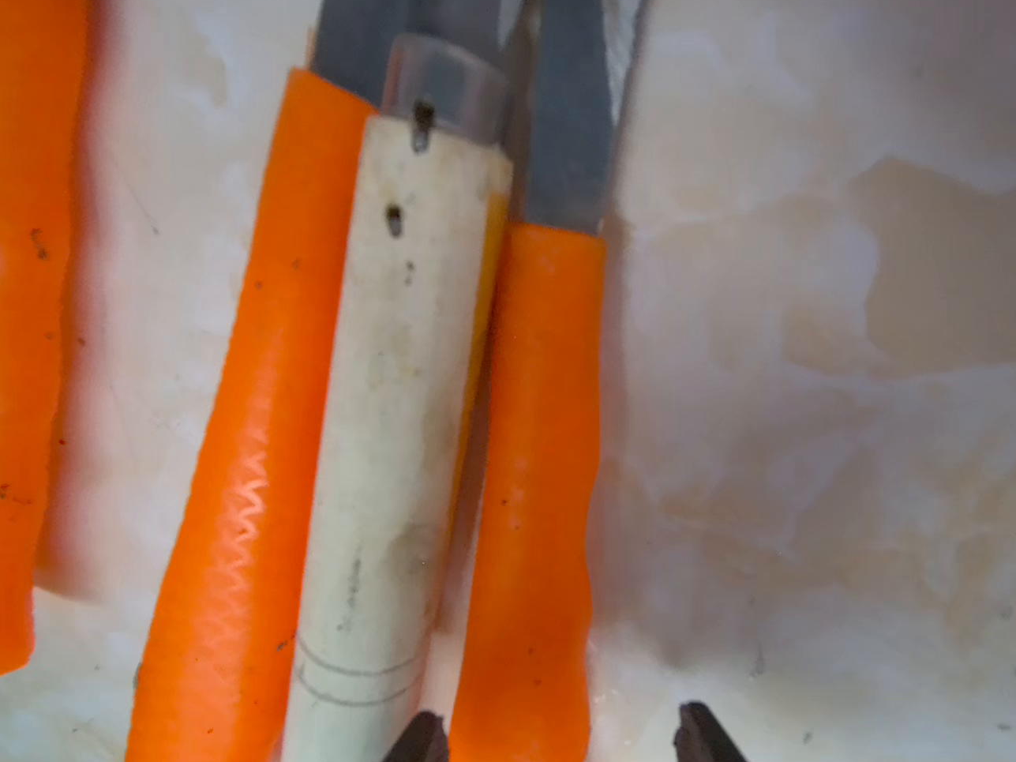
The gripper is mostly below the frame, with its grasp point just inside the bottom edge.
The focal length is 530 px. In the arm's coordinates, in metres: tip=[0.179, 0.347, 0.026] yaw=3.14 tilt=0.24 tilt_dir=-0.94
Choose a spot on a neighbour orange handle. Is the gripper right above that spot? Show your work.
Neighbour orange handle: pixel (519, 733)
Going straight down, the gripper lands at: (568, 738)
Gap right in the picture ≈ -0.009 m
Gap up in the picture ≈ 0.002 m
Picture right, in the arm's axes = (cos(yaw), sin(yaw)) = (cos(3.14), sin(3.14)) = (-1.000, 0.002)
Picture up, in the arm's axes = (-sin(yaw), cos(yaw)) = (-0.002, -1.000)
Move = gap right × picture right + gap up × picture up = -0.009 × (-1.000, 0.002) + 0.002 × (-0.002, -1.000) = (0.009, -0.002) m
Goal = tip + move = (0.179, 0.347) + (0.009, -0.002) = (0.188, 0.345) m
Distance to move = √(0.009² + (-0.002)²) = 0.009 m
Lined up (within 0.02 m)? 0.009 < 0.02, so yes
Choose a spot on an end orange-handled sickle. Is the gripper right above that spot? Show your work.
End orange-handled sickle: pixel (214, 677)
Going straight down, the gripper lands at: (568, 738)
Gap right in the picture ≈ -0.066 m
Gap up in the picture ≈ 0.009 m
Picture right, in the arm's axes = (cos(yaw), sin(yaw)) = (cos(3.14), sin(3.14)) = (-1.000, 0.002)
Picture up, in the arm's axes = (-sin(yaw), cos(yaw)) = (-0.002, -1.000)
Move = gap right × picture right + gap up × picture up = -0.066 × (-1.000, 0.002) + 0.009 × (-0.002, -1.000) = (0.066, -0.009) m
Goal = tip + move = (0.179, 0.347) + (0.066, -0.009) = (0.245, 0.338) m
Distance to move = √(0.066² + (-0.009)²) = 0.067 m
Lined up (within 0.02 m)? 0.067 ≥ 0.02, so no
